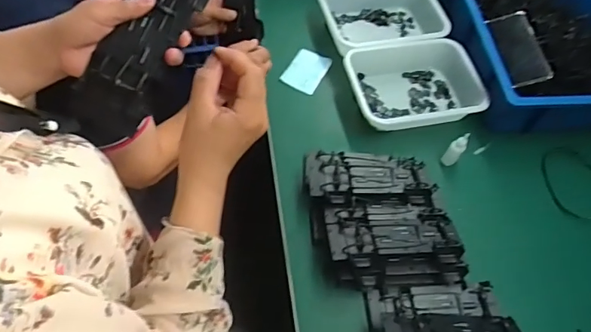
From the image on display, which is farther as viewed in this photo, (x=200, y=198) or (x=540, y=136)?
(x=540, y=136)

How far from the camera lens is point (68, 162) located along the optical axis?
0.385 meters

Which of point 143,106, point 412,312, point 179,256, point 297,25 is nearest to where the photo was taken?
point 179,256

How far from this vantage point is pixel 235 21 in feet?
2.838

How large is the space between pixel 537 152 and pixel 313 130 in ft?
1.408

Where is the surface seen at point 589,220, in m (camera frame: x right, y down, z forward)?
(0.508, 0.094, 0.801)

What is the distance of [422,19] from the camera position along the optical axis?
1.013 m

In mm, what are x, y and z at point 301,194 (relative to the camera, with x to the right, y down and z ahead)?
(10, 48, 787)

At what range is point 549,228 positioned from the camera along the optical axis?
81.1 cm

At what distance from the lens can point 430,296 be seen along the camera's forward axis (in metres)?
0.701

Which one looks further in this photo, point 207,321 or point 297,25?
point 297,25

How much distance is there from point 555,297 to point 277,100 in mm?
590

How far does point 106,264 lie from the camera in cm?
37.6

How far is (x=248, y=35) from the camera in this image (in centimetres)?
86.4

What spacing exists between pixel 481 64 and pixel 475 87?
0.157ft

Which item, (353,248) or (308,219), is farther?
(308,219)

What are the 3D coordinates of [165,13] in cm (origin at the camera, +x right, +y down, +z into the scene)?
(-13.5, -15.8, 48.2)

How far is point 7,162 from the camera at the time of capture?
0.338 metres

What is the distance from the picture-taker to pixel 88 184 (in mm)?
375

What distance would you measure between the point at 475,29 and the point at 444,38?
5.9cm

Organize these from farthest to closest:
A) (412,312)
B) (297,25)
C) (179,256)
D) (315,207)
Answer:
(297,25), (315,207), (412,312), (179,256)

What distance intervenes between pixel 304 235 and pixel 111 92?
391 millimetres

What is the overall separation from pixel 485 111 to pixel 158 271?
66.2 cm
